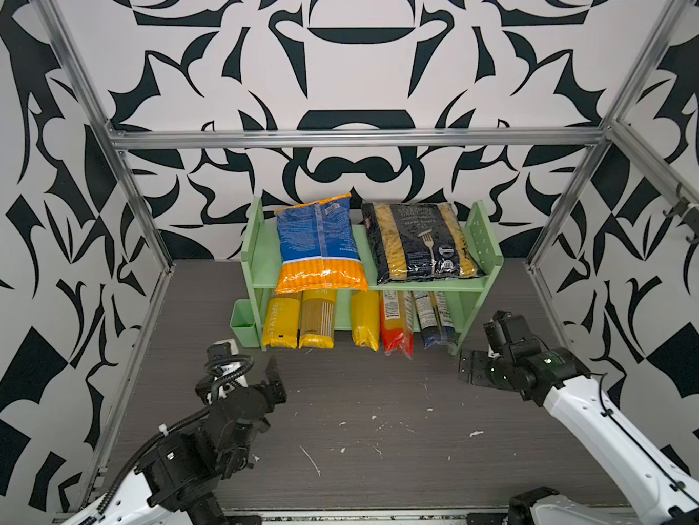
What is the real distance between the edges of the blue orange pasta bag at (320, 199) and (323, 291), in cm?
25.4
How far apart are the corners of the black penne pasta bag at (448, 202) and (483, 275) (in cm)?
22.0
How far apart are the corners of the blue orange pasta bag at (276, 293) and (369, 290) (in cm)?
18.7
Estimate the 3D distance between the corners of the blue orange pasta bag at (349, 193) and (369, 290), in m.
0.265
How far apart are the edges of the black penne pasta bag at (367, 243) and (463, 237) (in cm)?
19.9
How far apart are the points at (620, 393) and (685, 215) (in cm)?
42.4
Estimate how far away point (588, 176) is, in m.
1.018
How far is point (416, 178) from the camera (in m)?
1.062
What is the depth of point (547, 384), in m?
0.534
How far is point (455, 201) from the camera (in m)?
1.119
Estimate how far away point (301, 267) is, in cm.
77.4
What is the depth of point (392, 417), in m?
0.906
